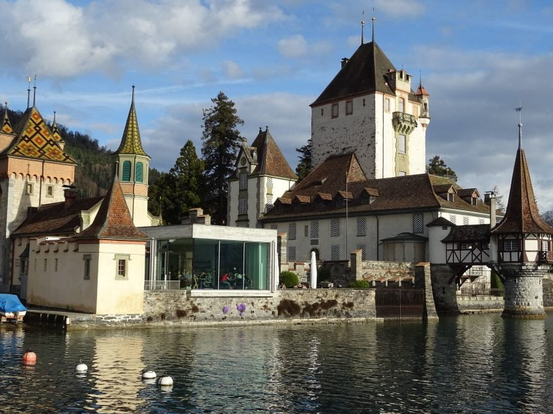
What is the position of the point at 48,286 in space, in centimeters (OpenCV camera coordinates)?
(-1404, 487, 4380)

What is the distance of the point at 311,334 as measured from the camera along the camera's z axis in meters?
40.3

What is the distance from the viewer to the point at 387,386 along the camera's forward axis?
23961mm

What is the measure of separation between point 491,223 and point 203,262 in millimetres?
27710

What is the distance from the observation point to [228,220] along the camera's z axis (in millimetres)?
76748

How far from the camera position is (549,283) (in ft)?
249

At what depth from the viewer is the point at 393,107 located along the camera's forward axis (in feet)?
261

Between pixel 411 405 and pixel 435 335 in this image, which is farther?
pixel 435 335

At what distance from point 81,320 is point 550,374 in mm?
23103

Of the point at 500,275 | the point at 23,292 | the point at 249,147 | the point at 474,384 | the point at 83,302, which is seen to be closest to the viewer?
the point at 474,384

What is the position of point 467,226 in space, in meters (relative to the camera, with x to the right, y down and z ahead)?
(15.91, 1.66, 59.30)

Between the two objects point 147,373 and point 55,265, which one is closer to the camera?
point 147,373

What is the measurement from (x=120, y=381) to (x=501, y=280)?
44142mm

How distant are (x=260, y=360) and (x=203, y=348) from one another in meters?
3.98

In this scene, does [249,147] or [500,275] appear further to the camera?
[249,147]

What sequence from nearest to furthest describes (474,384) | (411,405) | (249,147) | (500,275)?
(411,405), (474,384), (500,275), (249,147)

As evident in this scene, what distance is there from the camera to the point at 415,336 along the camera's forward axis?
4166 cm

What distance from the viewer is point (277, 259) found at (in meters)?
48.6

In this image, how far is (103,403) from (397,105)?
6452 centimetres

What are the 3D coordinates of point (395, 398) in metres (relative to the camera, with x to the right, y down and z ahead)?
(3.68, 5.95, 22.05)

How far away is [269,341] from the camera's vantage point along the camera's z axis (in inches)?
1424

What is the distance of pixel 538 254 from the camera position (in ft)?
189

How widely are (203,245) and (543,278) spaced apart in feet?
150
